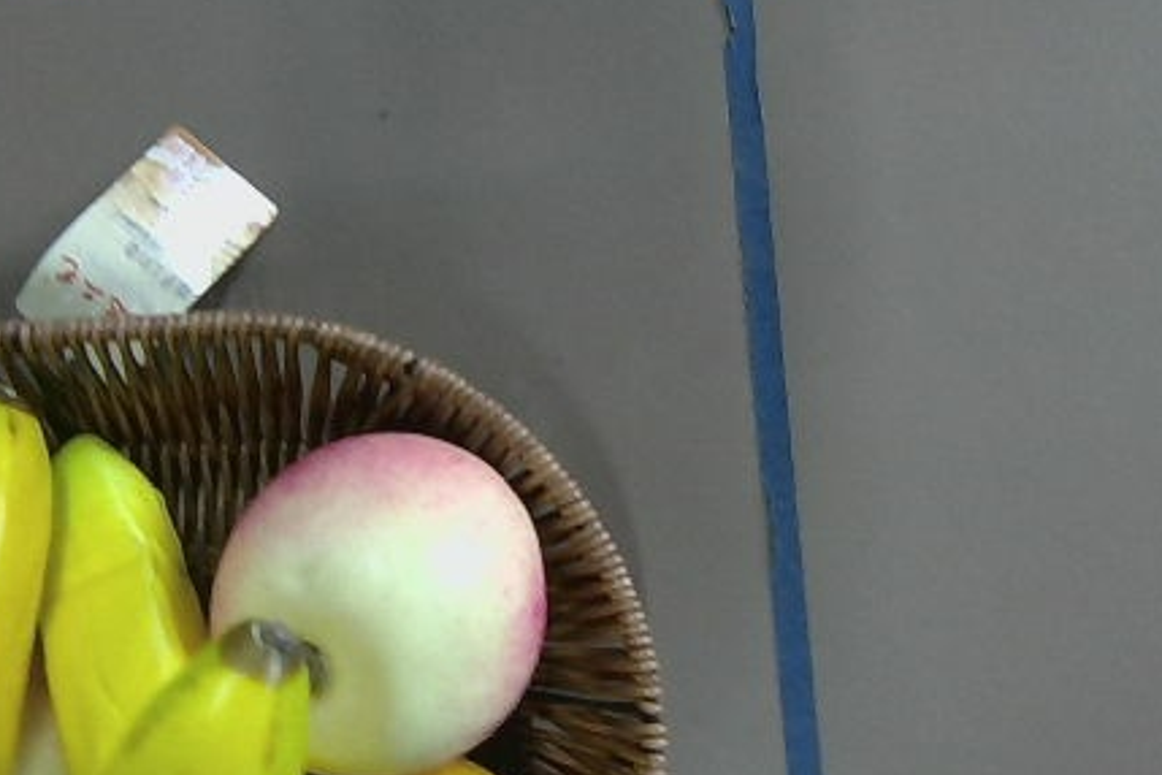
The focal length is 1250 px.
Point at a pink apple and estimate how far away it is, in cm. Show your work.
Pixel: (391, 546)
Endpoints: (296, 461), (485, 735)
Apparent size = √((485 - 296)² + (735 - 461)²) = 333 px
True size ≈ 8.1 cm
Depth = focal length × true size / apparent size = 1250 × 8.1 / 333 = 30.4 cm
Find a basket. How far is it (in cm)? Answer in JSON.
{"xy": [209, 396], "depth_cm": 35.4}
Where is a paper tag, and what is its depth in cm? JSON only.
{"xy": [169, 228], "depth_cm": 37.3}
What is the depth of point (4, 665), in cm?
28.6
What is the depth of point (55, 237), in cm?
37.9
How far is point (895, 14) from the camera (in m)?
0.38
